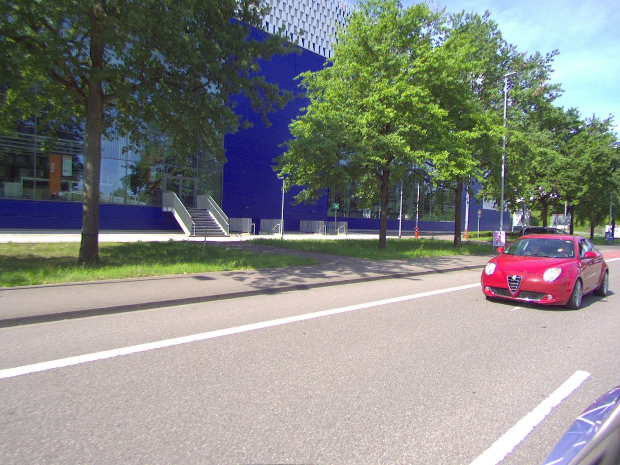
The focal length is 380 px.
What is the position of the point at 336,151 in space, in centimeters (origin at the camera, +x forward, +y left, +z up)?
(1869, -127, 378)

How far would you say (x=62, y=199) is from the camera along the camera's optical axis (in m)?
22.9

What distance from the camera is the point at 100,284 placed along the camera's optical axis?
7892 mm

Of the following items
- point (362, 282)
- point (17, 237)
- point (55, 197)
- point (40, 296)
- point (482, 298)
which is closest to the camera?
point (40, 296)

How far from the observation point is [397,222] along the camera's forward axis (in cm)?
6040

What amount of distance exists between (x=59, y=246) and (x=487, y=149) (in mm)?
22729

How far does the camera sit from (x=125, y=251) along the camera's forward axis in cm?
1537

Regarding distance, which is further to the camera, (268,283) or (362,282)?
(362,282)

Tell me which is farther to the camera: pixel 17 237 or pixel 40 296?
pixel 17 237

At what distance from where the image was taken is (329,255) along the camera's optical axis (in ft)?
54.1

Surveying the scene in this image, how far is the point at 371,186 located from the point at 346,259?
13.1 metres

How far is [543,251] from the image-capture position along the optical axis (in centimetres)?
974

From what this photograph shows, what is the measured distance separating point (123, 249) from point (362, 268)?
33.6 feet

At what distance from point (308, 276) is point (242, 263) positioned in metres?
2.70

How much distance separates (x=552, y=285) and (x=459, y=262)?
8.48m

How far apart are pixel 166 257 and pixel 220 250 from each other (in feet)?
8.12

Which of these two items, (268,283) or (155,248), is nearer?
(268,283)

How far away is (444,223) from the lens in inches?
2775

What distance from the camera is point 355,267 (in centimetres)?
1277

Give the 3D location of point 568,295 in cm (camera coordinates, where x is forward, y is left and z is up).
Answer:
(770, -486, -115)

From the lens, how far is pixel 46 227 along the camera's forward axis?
73.0ft

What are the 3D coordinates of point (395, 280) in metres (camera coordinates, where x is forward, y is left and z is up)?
(11.17, -2.41, -1.31)

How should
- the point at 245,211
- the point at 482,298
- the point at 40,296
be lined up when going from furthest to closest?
the point at 245,211 > the point at 482,298 > the point at 40,296
